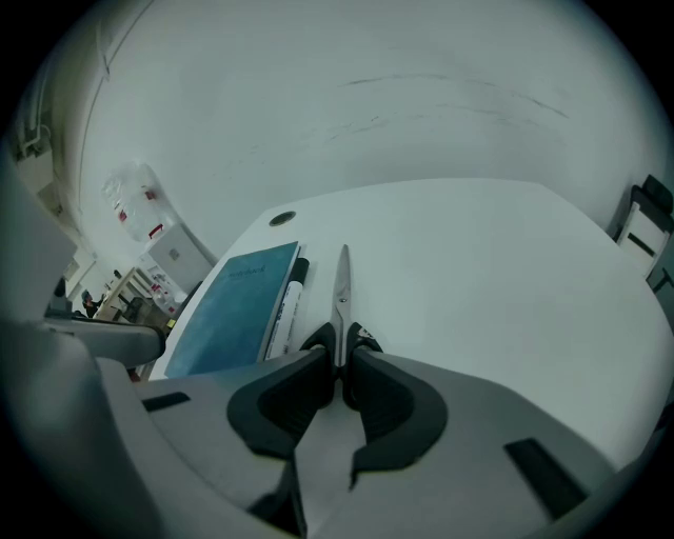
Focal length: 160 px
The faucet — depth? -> I can't find the faucet in this picture.
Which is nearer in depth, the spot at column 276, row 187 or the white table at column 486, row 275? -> the white table at column 486, row 275
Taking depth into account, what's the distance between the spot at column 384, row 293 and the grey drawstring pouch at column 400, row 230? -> There isn't a grey drawstring pouch in this view.
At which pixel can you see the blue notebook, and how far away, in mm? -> column 228, row 311, 166 mm
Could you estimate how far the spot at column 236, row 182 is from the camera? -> about 585 mm
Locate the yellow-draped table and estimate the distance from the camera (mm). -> The camera can't see the yellow-draped table from here.
